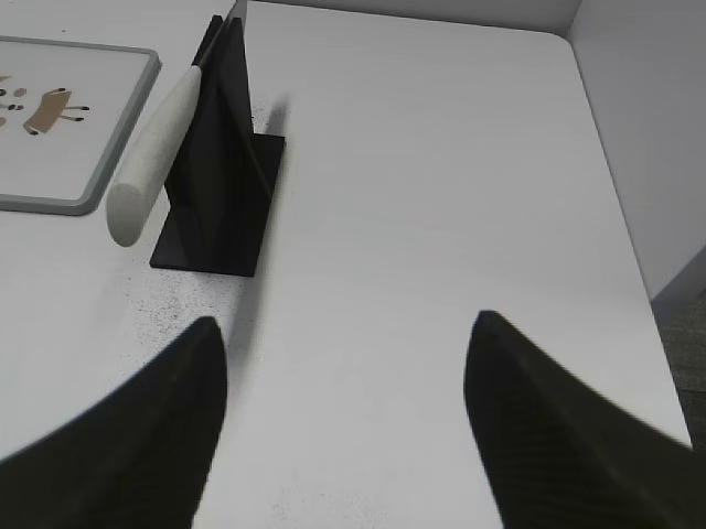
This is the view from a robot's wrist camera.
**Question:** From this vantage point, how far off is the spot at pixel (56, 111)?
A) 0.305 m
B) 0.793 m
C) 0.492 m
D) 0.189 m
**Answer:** C

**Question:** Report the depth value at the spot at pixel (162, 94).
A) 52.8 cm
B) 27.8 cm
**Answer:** A

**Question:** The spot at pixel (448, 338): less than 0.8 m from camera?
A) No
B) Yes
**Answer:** B

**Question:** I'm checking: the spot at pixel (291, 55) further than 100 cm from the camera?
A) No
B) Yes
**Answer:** A

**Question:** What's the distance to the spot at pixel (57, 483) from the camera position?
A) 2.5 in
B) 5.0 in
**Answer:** A

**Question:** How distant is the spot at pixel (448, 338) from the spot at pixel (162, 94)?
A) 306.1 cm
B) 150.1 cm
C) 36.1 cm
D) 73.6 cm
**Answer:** C

